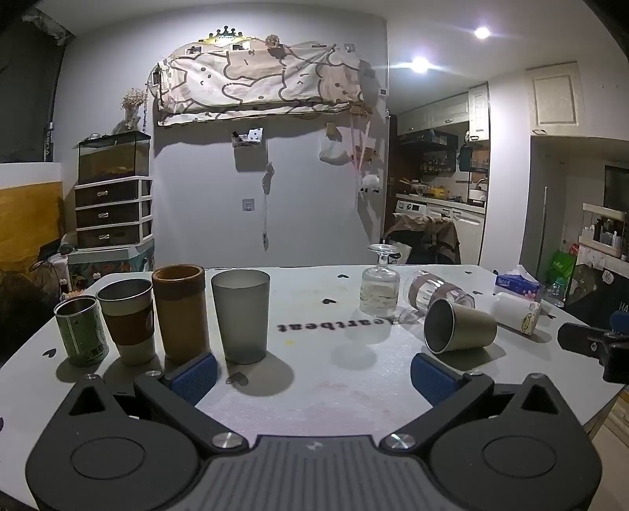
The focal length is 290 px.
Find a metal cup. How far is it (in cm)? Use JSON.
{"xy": [77, 316], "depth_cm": 29.6}
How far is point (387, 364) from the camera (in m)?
0.384
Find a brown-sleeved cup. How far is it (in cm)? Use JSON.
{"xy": [180, 284], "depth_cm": 32.6}
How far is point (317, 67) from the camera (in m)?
1.084
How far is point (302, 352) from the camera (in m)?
0.410
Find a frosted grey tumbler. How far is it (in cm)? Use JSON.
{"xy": [241, 291], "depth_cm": 33.4}
